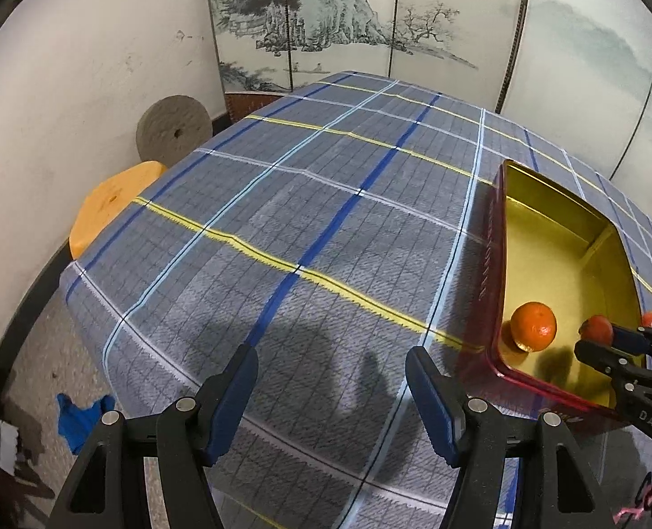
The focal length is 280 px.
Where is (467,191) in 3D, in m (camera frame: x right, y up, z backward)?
(0.155, 0.083, -0.269)

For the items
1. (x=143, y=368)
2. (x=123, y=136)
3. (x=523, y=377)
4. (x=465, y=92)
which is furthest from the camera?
(x=123, y=136)

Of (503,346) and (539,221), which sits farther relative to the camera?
(539,221)

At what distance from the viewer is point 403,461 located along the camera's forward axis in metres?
0.124

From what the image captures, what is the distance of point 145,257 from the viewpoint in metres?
0.214

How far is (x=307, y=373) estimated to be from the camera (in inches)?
6.27

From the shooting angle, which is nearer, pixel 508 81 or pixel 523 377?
pixel 523 377

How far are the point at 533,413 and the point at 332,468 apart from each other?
0.137 m

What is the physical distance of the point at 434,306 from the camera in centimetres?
18.6

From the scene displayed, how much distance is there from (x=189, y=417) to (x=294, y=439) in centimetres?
9.2

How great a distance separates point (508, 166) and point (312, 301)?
0.809ft

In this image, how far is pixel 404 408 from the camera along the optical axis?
0.474 ft

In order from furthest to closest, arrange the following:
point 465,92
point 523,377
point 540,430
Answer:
point 465,92, point 523,377, point 540,430

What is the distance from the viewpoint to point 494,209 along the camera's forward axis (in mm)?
212

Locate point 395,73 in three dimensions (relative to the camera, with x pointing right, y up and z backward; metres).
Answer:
(0.278, 0.786, -0.906)

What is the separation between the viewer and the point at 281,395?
0.493ft

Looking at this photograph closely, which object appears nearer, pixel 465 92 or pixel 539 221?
pixel 539 221

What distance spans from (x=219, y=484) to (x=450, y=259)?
0.768 feet

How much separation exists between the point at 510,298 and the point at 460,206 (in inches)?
4.33

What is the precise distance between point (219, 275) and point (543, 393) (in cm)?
23.2

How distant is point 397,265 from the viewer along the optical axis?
0.208 metres

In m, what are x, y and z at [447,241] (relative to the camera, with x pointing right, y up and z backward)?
(0.106, 0.021, -0.223)

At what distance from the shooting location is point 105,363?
153 millimetres
